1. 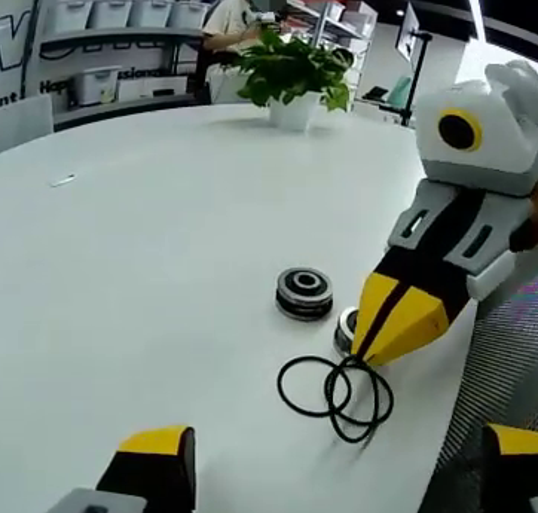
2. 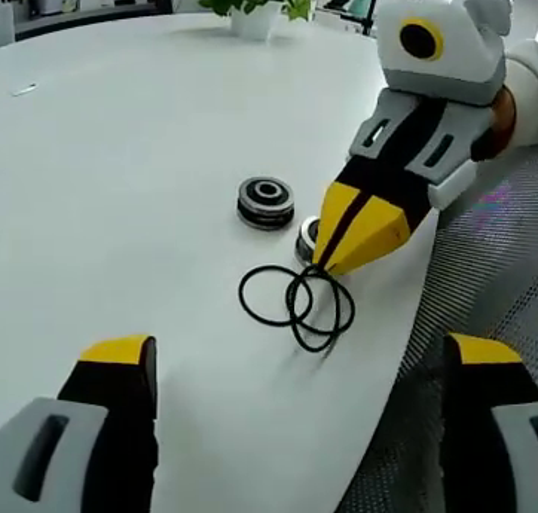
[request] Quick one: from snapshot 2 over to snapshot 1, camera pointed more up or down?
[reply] Up
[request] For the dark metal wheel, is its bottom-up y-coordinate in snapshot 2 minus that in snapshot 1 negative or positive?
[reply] Positive
